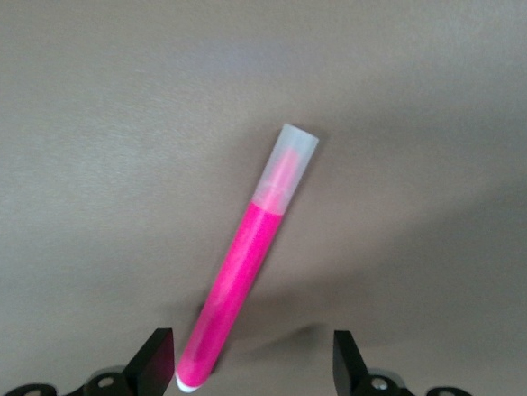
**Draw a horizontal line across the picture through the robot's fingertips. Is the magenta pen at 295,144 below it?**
No.

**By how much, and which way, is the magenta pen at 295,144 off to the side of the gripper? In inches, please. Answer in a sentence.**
The lateral shift required before the jaws line up with the magenta pen at 295,144 is 0.7 inches right.

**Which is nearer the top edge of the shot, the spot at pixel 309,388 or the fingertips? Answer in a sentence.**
The fingertips are nearer the top of the shot than the spot at pixel 309,388.

